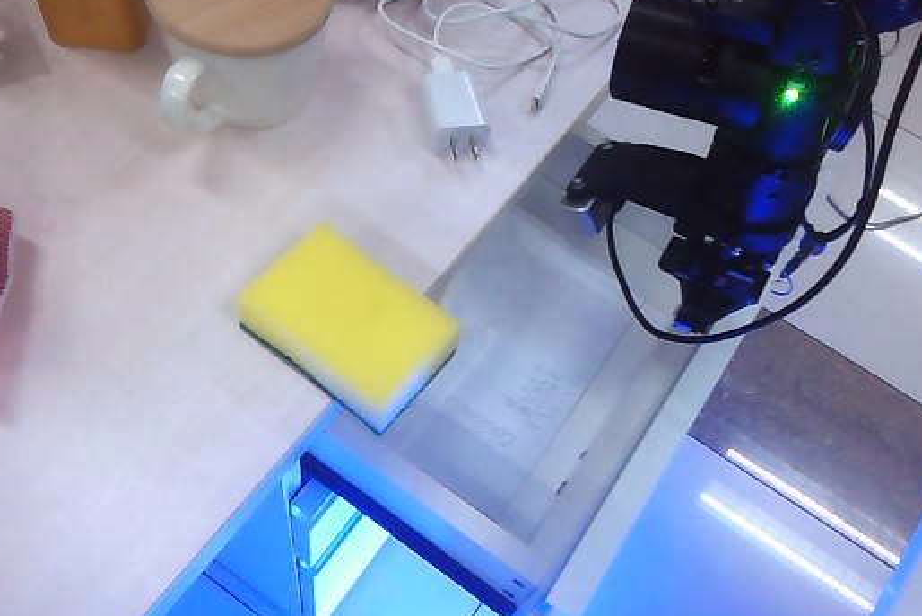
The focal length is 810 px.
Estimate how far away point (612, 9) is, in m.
0.618
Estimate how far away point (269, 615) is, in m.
1.107
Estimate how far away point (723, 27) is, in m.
0.384
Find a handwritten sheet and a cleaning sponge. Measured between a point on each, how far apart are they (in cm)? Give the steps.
Handwritten sheet: at (530, 390), depth ≈ 64.9 cm
Cleaning sponge: at (347, 320), depth ≈ 42.9 cm
Difference across the image ≈ 12.9 cm
Depth difference = 64.9 - 42.9 = 22.0 cm
Distance = √(difference across the image² + depth difference²) = √(12.9² + 22.0²) = 25.5 cm
